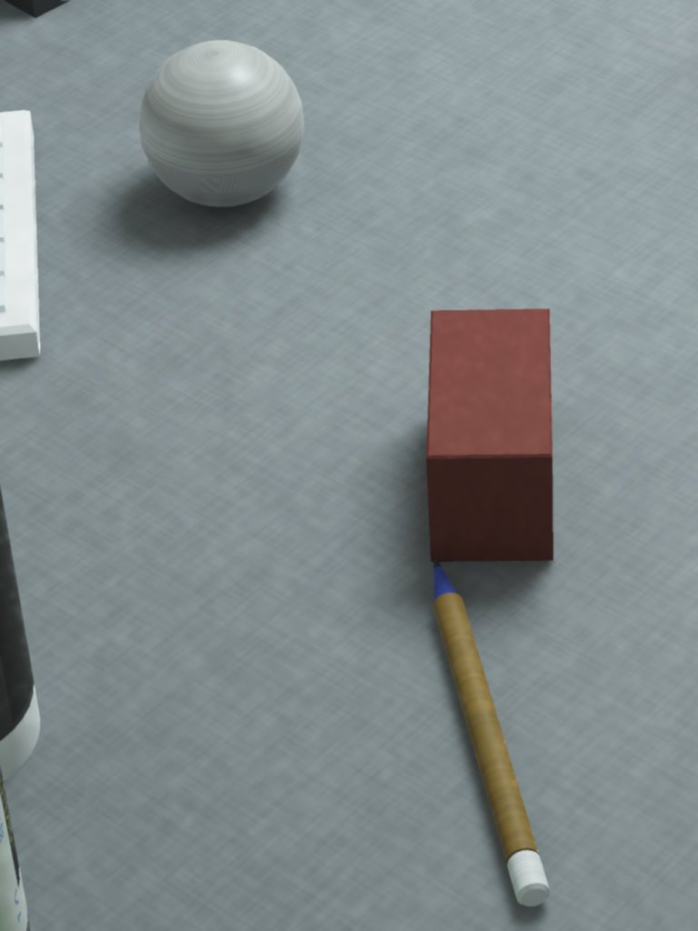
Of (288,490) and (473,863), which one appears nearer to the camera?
(473,863)

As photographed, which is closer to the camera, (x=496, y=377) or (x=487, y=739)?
(x=487, y=739)

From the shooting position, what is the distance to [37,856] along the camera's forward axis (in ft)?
2.556

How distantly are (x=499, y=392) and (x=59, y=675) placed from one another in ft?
0.503

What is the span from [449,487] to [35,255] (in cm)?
20.8

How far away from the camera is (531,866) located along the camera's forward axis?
75.6 cm

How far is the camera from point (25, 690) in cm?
79.7

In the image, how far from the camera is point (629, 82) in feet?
3.449

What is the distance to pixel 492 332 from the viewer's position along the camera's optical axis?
87.6 cm

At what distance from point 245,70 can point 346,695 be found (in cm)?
25.1

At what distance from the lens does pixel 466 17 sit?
42.93 inches

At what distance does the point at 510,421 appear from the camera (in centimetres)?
84.3

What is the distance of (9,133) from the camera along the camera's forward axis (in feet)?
3.352

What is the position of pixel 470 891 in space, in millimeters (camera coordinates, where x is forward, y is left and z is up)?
(762, -32, -112)

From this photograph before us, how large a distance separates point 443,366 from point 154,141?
167mm

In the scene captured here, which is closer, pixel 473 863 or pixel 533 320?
pixel 473 863

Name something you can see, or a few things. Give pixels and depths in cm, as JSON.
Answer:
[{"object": "block", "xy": [490, 435], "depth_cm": 83.9}, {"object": "pen", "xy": [489, 745], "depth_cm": 79.0}]

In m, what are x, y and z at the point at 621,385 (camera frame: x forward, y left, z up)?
(0.919, -0.086, 0.026)
